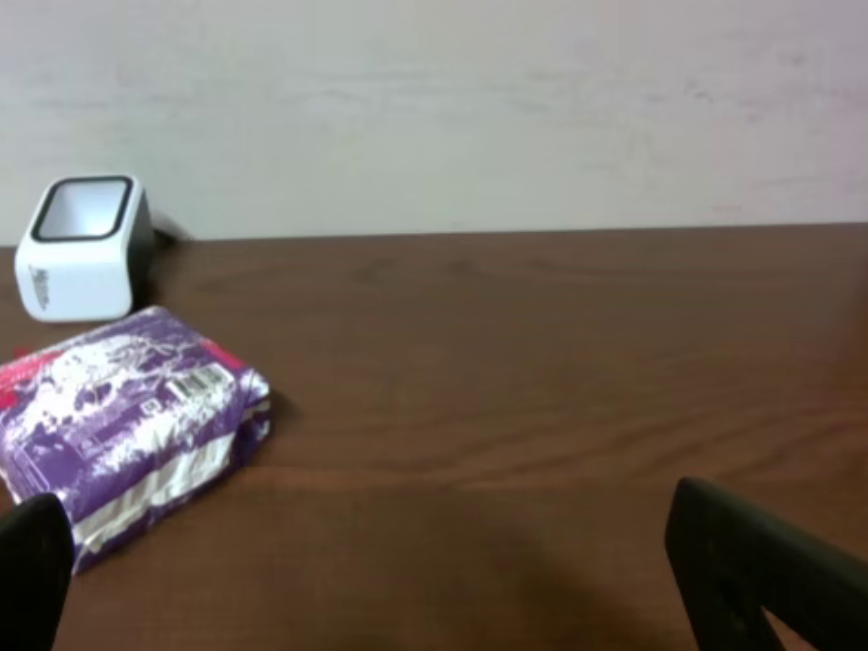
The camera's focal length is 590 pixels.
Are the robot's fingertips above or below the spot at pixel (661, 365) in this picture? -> below
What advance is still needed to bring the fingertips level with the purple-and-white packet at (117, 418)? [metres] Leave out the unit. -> 0.165
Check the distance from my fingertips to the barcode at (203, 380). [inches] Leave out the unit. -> 9.0
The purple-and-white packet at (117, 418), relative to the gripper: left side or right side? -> left
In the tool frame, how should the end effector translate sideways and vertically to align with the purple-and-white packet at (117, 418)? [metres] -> 0.115 to the left, 0.086 down
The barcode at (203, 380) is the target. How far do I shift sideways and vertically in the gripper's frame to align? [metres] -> 0.082 to the left, 0.083 down
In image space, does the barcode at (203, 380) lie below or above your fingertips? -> above
